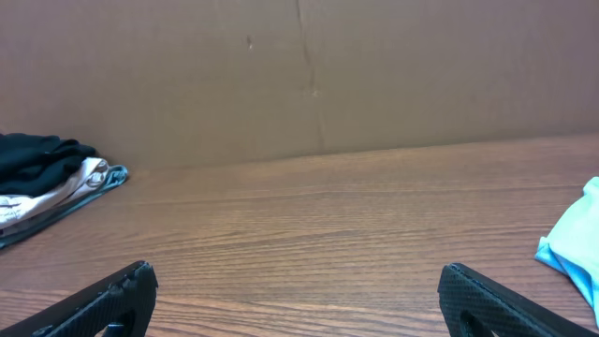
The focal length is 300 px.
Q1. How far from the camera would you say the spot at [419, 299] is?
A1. 11.5 inches

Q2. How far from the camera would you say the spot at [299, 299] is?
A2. 12.6 inches

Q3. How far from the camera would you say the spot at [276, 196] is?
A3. 20.7 inches

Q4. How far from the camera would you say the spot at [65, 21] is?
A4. 23.3 inches

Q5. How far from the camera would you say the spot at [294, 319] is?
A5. 11.7 inches

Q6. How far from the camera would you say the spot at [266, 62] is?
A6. 22.6 inches

